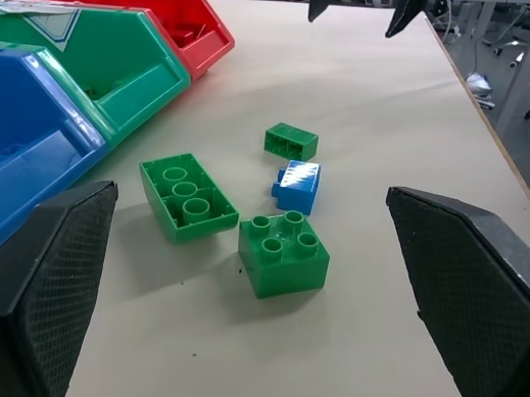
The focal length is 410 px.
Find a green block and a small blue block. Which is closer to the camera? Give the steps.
Green block: at (284, 256), depth ≈ 17.1 cm
Small blue block: at (296, 186), depth ≈ 22.4 cm
Depths: 17.1 < 22.4
Closer: green block
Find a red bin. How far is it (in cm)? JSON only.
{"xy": [182, 14], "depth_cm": 42.9}
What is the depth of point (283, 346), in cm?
15.5
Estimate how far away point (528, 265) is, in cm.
6.4
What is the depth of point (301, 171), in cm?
23.8
